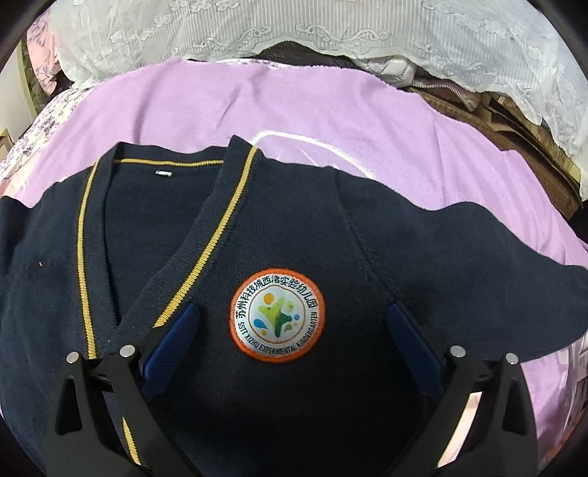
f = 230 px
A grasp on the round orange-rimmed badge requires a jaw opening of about 5.0 centimeters.
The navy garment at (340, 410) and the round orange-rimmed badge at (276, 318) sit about 6.0 centimeters from each other.
